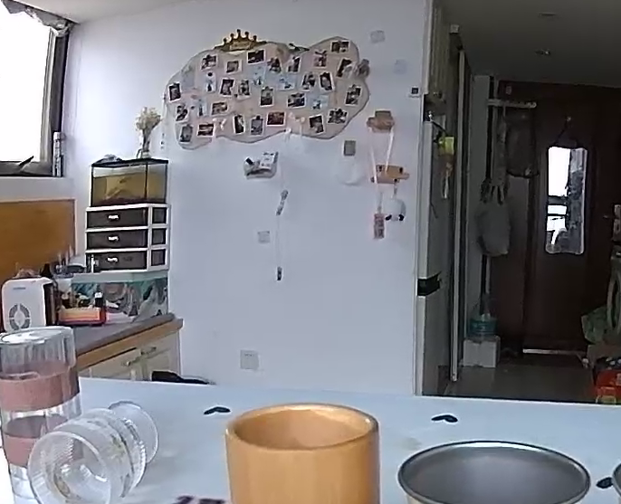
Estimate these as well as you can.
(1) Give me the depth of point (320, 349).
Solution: ~270.8cm
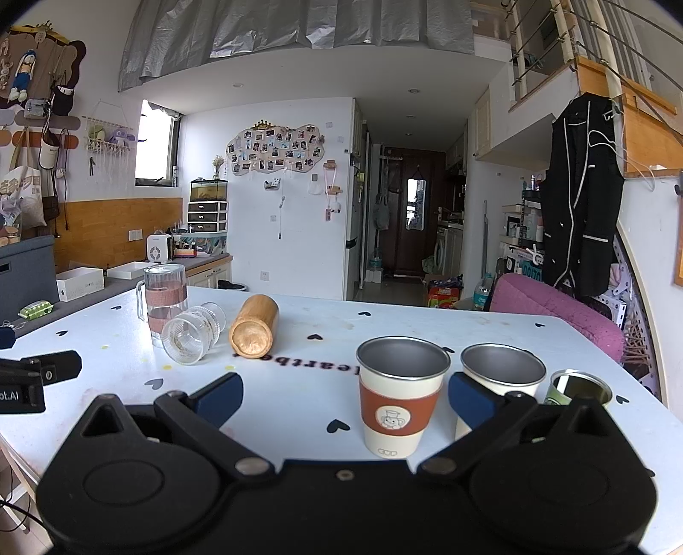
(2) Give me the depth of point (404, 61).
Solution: ~150.6cm
